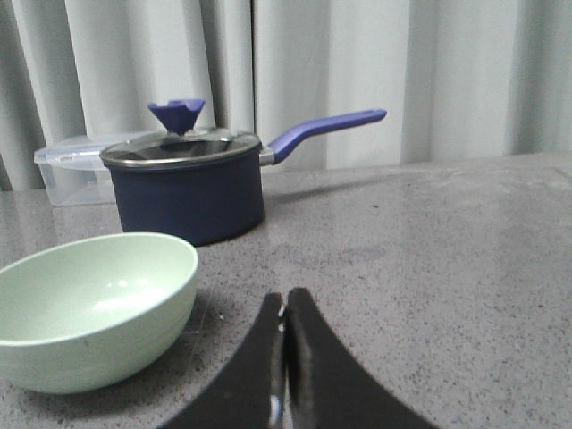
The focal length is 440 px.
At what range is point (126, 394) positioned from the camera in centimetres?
25.3

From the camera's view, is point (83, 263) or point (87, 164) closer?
point (83, 263)

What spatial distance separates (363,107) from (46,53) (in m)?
0.483

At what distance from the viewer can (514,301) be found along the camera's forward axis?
0.312 metres

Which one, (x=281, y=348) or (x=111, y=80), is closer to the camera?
(x=281, y=348)

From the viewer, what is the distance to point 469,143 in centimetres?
70.6

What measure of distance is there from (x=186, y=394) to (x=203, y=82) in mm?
509

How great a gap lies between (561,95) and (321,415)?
777mm

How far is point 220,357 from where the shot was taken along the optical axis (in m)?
0.276

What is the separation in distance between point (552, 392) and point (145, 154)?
37.5cm

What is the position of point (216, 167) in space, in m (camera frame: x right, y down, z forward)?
(-0.064, -0.035, 0.425)

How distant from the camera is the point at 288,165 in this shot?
2.335 feet

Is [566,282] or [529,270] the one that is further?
[529,270]

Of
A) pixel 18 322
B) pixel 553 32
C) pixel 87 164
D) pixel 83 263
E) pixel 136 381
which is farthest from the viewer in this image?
pixel 553 32

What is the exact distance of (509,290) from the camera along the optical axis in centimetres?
32.6

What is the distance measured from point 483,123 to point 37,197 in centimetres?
69.1

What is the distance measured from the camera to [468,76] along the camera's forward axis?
2.206 ft

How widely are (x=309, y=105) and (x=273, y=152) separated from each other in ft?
0.662

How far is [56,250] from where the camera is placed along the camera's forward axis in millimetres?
322

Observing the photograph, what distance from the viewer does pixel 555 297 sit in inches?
12.31

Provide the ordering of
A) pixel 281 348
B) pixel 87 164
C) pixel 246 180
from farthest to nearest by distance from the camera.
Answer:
pixel 87 164
pixel 246 180
pixel 281 348

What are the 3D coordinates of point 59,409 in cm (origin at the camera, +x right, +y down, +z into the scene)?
(-12.4, 11.4, 24.6)

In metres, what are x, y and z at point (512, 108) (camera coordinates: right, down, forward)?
(0.350, -0.146, 0.677)
